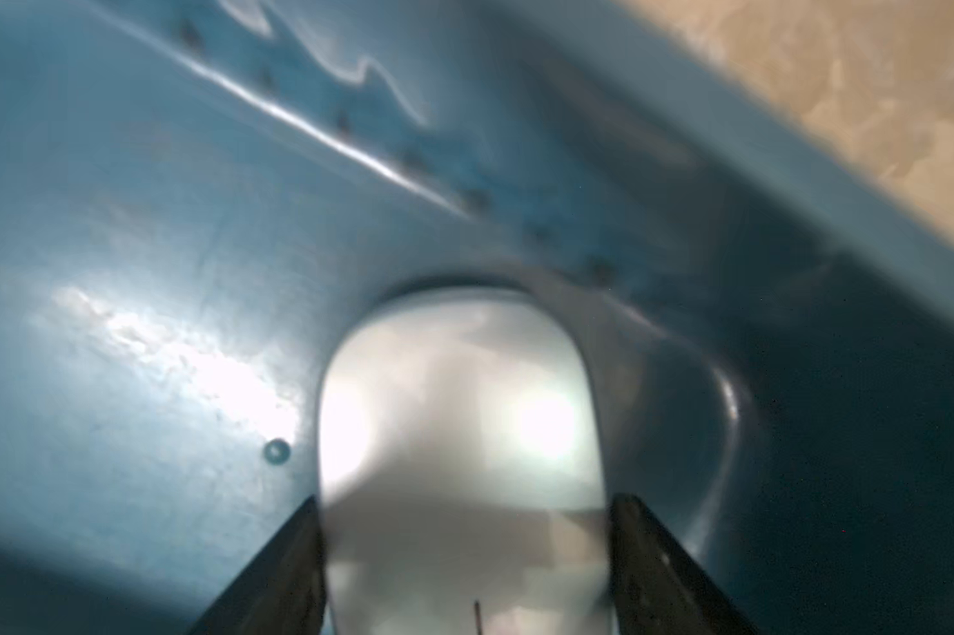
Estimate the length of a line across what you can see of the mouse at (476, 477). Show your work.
Real size ≈ 5.6 cm
Edges: (319, 481), (604, 475)
Apparent size = √((604 - 319)² + (481 - 475)²) = 285 px
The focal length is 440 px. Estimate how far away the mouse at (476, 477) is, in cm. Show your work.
Depth = focal length × real size / apparent size = 440 × 5.6 / 285 = 8.6 cm
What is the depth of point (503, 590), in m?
0.083
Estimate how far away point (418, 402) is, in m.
0.084
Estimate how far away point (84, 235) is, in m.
0.089
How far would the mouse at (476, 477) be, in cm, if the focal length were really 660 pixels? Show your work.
Depth = focal length × real size / apparent size = 660 × 5.6 / 285 = 13.0 cm
